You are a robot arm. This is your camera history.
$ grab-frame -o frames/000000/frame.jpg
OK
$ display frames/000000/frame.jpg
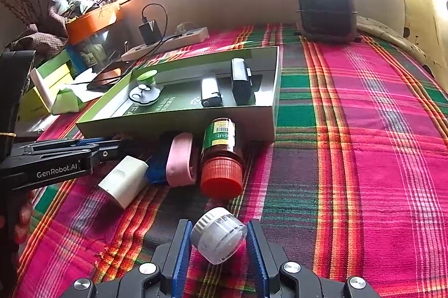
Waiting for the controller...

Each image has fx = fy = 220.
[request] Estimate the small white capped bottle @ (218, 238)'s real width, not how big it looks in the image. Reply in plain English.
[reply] Side to side, the width of the small white capped bottle @ (218, 238) is about 2.5 centimetres.
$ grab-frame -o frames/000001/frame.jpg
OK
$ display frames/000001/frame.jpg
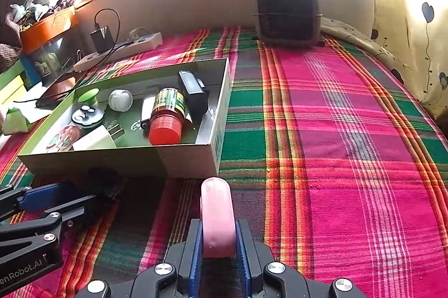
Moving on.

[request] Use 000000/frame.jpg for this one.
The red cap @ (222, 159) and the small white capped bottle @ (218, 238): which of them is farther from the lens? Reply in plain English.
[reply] When the red cap @ (222, 159) and the small white capped bottle @ (218, 238) are compared by camera distance, the farther is the red cap.
